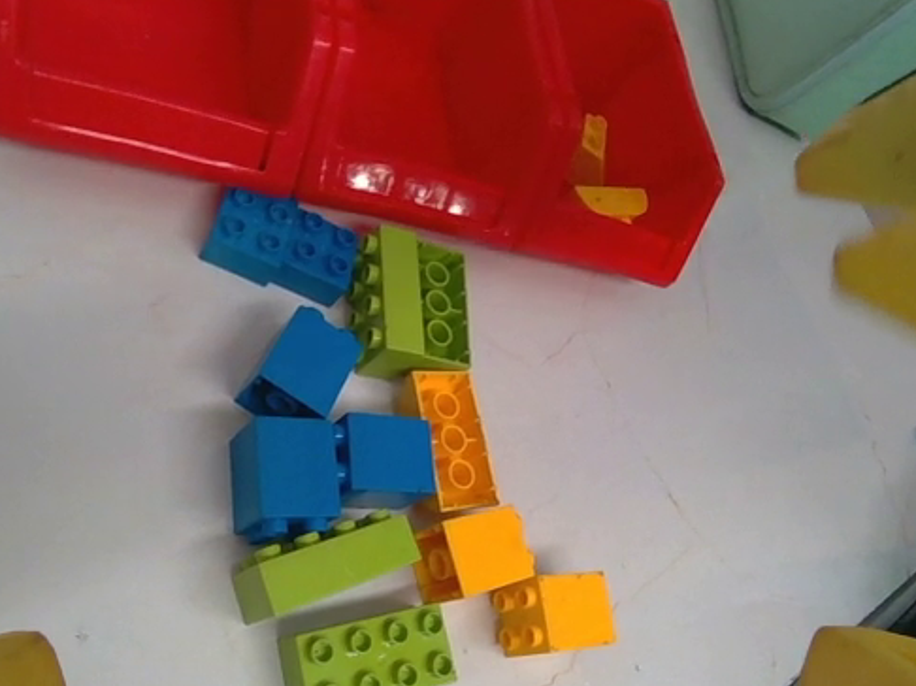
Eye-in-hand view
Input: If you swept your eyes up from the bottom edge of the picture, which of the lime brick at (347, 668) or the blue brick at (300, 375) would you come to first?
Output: The lime brick
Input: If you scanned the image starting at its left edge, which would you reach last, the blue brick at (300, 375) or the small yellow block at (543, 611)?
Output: The small yellow block
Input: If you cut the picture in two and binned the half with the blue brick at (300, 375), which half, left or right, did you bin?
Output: Left
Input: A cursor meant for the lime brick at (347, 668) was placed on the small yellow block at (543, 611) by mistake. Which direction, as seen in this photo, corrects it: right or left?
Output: Left
